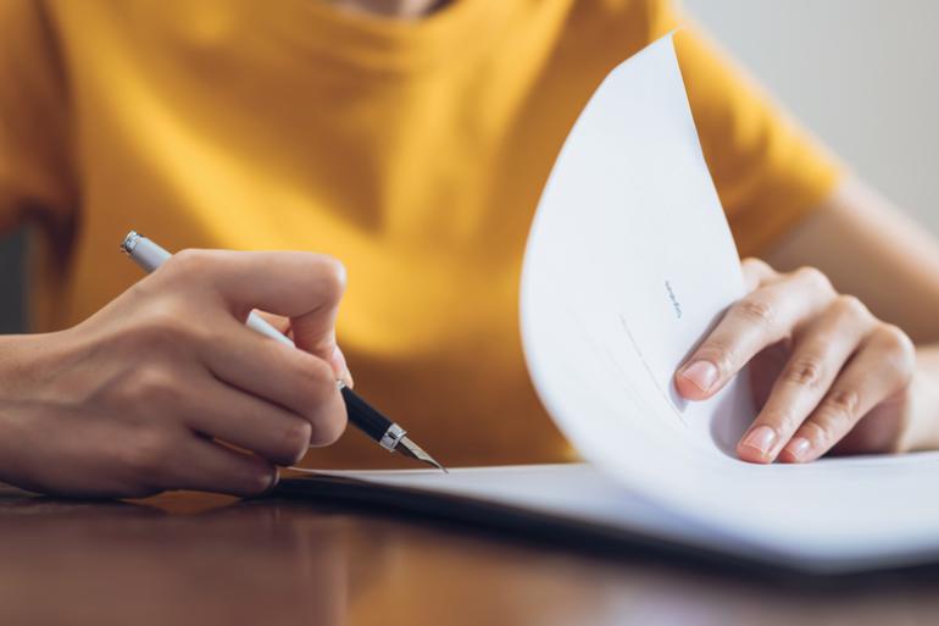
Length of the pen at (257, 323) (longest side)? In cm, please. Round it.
about 14 centimetres
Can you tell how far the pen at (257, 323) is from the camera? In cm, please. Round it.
about 51 centimetres
